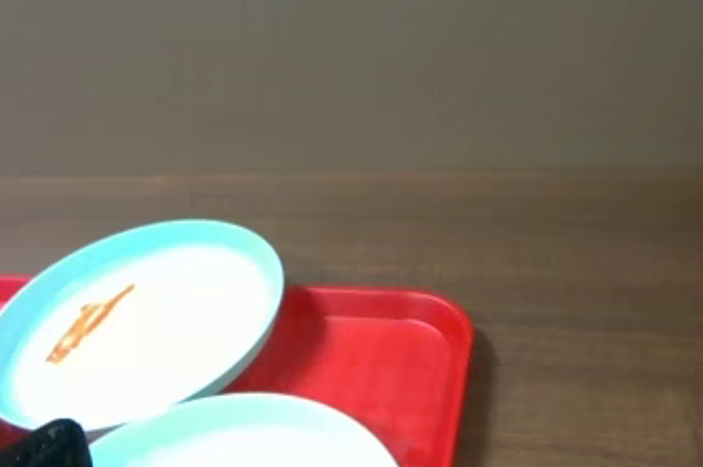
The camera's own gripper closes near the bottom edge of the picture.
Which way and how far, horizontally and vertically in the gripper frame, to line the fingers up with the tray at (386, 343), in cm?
The in-plane displacement from the gripper axis to the tray at (386, 343) amounts to 2 cm to the left and 18 cm down.
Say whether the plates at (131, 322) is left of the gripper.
yep
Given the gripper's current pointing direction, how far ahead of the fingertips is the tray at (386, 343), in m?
The tray at (386, 343): 0.27 m.
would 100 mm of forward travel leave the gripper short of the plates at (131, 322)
yep
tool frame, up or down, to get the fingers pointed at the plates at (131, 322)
For pointing at the plates at (131, 322), the required vertical shift in the gripper frame is down.
